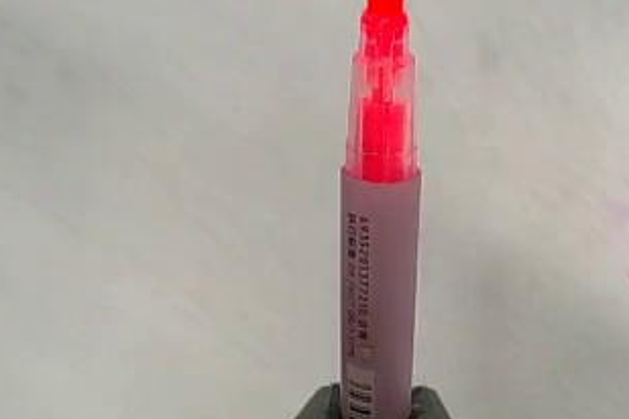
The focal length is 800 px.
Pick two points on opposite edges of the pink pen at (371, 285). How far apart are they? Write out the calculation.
Real size ≈ 1.1 cm
Edge pixels: (340, 285), (416, 285)
Size in the image = 416 - 340 = 76 px
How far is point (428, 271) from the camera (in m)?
0.24
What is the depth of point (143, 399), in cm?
26.8
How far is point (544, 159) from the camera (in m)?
0.23
